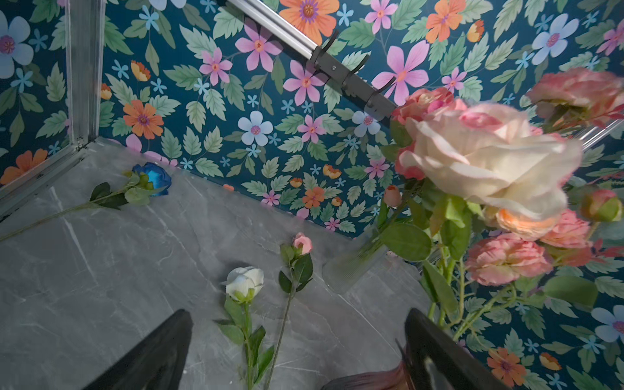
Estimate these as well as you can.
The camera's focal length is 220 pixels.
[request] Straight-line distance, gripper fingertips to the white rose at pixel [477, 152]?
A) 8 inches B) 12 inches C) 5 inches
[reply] C
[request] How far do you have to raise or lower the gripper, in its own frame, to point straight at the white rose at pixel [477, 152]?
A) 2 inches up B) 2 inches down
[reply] A
